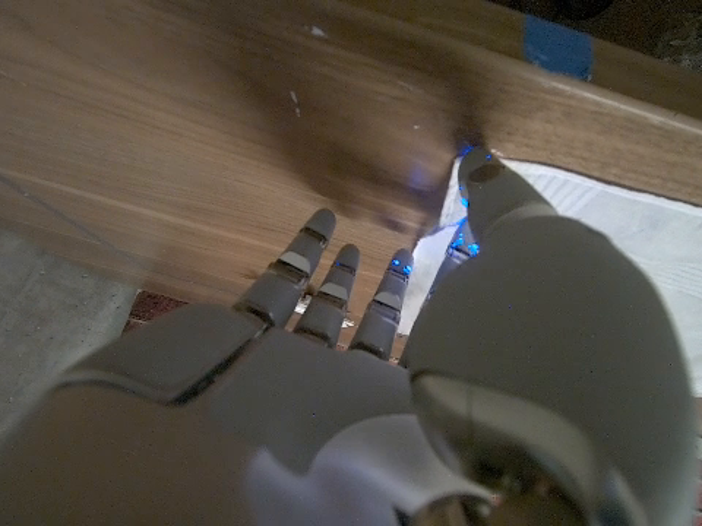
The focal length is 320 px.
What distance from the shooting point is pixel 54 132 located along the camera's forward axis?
233 mm

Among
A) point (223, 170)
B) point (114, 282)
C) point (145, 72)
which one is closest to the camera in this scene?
point (145, 72)

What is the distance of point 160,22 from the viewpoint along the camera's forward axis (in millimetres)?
129

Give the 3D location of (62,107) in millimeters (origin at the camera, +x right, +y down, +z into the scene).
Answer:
(-155, -78, 203)

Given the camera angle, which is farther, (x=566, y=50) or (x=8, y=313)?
(x=8, y=313)

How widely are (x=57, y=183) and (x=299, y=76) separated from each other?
29.7 centimetres

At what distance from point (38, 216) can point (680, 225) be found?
23.84 inches

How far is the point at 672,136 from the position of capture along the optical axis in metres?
0.098

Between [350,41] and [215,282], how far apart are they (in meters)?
0.464

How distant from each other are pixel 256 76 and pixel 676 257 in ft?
0.694

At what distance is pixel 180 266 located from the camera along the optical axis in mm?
480

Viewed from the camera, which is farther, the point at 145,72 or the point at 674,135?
the point at 145,72

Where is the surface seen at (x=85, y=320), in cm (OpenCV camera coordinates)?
(-57.2, 11.9, 79.0)

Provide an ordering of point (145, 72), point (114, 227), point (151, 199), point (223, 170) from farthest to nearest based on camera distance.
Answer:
1. point (114, 227)
2. point (151, 199)
3. point (223, 170)
4. point (145, 72)

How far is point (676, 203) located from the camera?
4.64 inches

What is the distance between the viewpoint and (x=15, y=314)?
25.42 inches

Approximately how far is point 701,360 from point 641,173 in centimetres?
26.7

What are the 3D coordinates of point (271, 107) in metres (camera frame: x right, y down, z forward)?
(-0.033, -0.062, 0.149)

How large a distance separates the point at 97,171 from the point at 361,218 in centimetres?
20.5

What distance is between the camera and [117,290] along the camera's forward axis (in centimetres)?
83.3

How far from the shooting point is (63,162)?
27.2cm

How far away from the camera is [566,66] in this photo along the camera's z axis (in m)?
0.099

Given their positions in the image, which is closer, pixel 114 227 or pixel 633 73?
pixel 633 73
